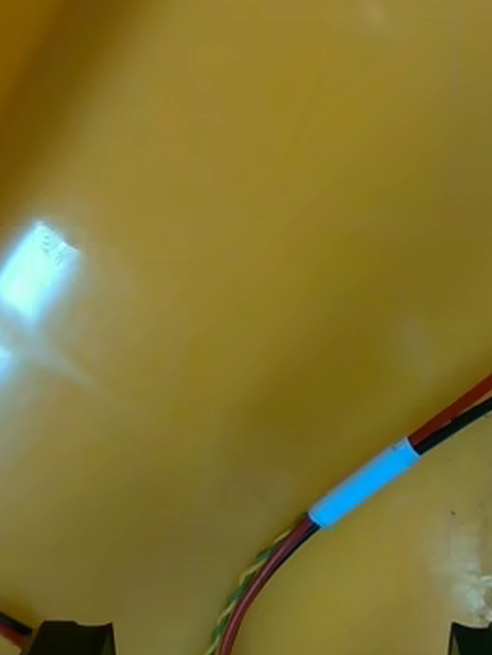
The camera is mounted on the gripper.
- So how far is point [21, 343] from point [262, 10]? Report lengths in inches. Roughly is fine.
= 3
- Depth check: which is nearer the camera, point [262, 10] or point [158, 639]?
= point [262, 10]
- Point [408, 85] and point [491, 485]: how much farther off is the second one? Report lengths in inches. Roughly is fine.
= 1
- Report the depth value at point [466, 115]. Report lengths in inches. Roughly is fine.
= 4
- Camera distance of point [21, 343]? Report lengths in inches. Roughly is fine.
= 5
